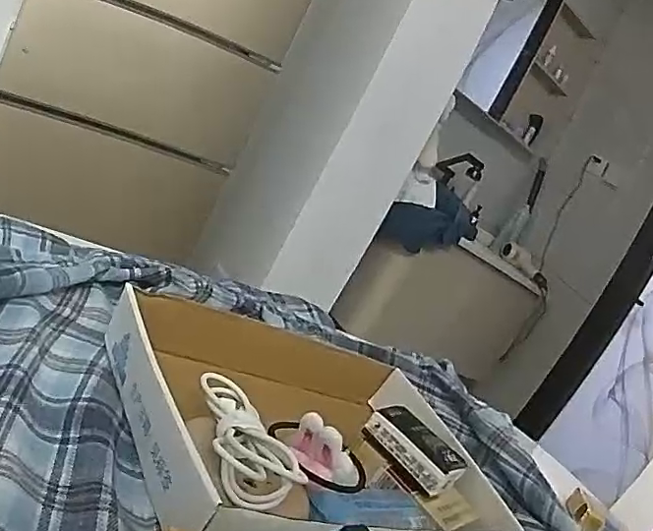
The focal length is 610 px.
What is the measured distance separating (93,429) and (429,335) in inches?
66.60

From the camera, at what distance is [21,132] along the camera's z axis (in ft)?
3.37

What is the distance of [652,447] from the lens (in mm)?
1801

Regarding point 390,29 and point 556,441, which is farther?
point 556,441

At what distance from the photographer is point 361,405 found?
0.48m

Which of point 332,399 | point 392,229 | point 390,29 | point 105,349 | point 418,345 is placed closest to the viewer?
point 105,349

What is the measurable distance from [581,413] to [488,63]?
1.31m

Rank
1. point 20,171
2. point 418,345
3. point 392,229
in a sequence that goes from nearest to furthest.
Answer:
point 20,171 < point 392,229 < point 418,345

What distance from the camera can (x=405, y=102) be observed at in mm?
1494

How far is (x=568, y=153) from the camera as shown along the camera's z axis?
92.46 inches

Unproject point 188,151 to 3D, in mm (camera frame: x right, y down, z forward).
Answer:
(-274, -238, 1215)

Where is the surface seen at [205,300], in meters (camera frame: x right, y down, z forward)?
(-0.097, 0.028, 0.476)

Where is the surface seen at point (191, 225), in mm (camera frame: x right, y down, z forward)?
(-288, -88, 1286)

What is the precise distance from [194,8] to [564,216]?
172.0 centimetres

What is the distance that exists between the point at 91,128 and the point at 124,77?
120 mm

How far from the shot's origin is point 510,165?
234.1cm

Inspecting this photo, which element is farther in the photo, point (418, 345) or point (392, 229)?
point (418, 345)

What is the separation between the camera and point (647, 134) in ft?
6.89

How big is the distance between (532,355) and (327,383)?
1.96m

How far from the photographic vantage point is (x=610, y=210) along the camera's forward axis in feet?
7.07

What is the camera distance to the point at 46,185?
1.10 m

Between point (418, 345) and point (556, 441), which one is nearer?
point (418, 345)

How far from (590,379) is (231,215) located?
1404 millimetres
